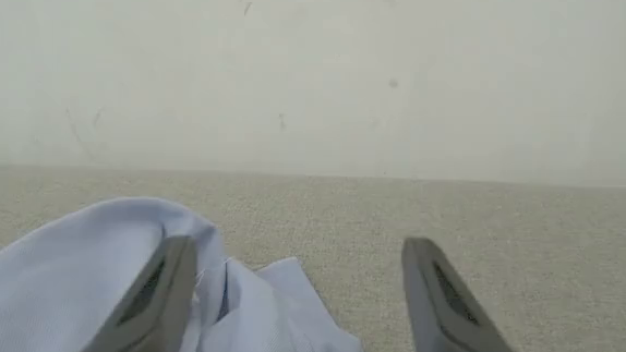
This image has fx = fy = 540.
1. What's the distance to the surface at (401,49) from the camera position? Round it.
56 cm
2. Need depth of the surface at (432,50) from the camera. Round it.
56 cm
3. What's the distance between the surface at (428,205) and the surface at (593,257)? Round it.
12 cm
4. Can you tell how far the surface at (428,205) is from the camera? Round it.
43 cm
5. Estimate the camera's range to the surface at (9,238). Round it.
39 cm
